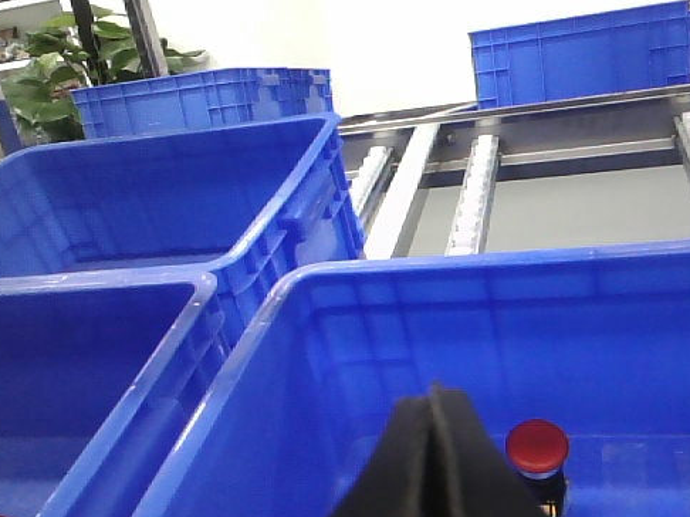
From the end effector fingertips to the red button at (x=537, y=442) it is 33.4 centimetres.
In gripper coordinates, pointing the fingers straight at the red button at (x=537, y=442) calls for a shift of 6.9 centimetres to the right and 18.9 centimetres down.
